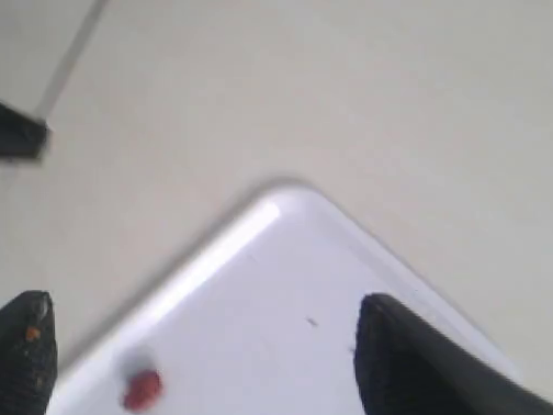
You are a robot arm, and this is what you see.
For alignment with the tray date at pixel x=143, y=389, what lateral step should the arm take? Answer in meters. Left by 0.036 m
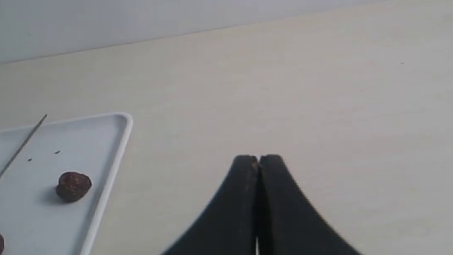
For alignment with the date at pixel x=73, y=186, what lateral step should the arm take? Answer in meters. Left by 0.166 m
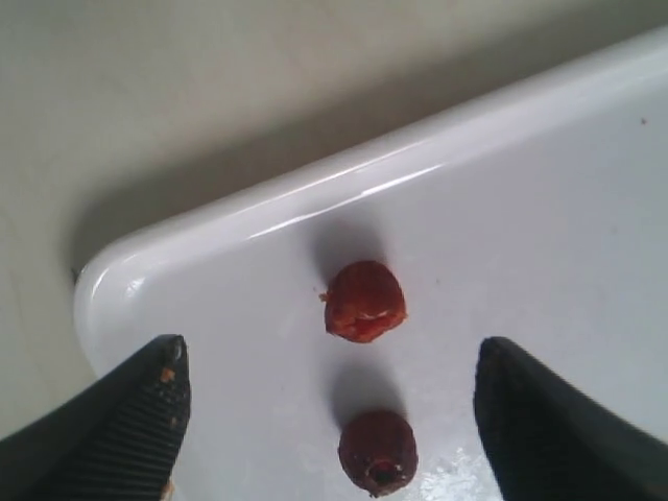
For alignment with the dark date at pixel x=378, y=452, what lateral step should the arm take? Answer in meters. Right by 0.017 m
